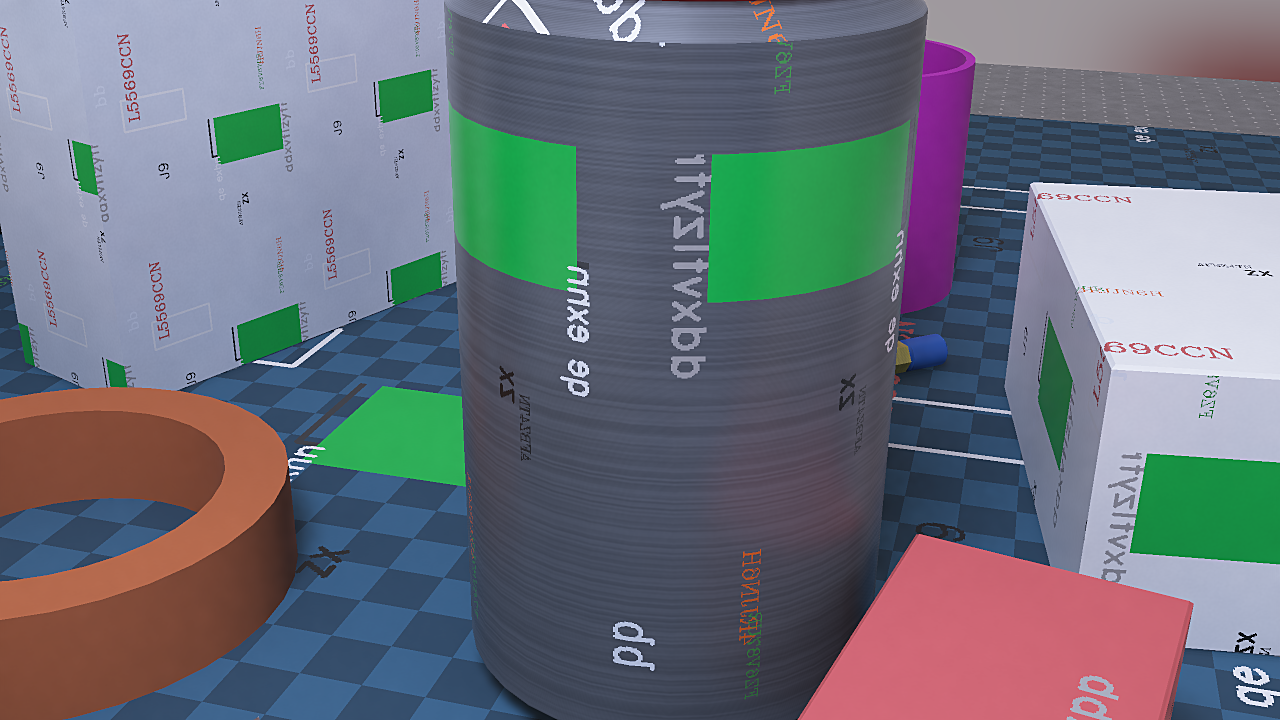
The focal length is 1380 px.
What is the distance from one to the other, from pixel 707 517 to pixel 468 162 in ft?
0.234

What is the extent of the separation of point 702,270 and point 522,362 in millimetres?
37

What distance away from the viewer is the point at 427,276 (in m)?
0.472

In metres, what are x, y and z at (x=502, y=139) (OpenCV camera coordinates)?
(-0.022, -0.035, 0.218)

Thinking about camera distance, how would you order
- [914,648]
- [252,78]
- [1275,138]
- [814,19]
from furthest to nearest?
[1275,138] → [252,78] → [914,648] → [814,19]

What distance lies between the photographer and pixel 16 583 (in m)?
0.263

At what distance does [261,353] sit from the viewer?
0.421 meters

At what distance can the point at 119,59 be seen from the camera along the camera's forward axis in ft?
1.174

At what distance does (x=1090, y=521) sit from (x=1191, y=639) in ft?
0.116

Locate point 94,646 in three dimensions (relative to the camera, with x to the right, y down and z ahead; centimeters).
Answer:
(-10.3, 5.4, 26.1)

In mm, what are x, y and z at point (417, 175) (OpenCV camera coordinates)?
(-73, -61, 456)

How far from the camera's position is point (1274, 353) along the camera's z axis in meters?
0.272

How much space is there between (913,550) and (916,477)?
10.4 cm

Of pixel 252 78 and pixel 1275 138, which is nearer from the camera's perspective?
pixel 252 78

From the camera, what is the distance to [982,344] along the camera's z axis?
438 mm

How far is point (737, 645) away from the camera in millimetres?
243

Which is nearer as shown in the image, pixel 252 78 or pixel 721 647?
pixel 721 647

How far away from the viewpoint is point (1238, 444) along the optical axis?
0.268 metres

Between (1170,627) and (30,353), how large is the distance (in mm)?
329

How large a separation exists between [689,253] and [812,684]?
91mm

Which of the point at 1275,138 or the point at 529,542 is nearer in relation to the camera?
the point at 529,542

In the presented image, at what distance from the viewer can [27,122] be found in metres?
0.372

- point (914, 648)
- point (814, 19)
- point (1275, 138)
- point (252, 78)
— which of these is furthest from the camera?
point (1275, 138)
